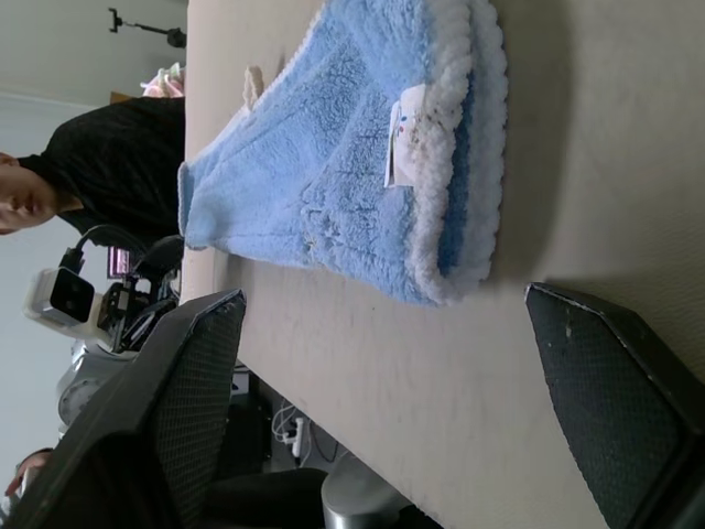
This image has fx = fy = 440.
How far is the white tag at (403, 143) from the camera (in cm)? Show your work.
True size ≈ 2.2 cm
Opposite edges: (399, 185), (409, 88)
Apparent size = sqrt((409 - 399)^2 + (185 - 88)^2) = 98 px
Depth = focal length * true size / apparent size = 440 * 2.2 / 98 = 9.9 cm
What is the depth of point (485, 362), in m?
0.116
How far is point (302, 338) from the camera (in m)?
0.234
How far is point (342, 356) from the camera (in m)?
0.194
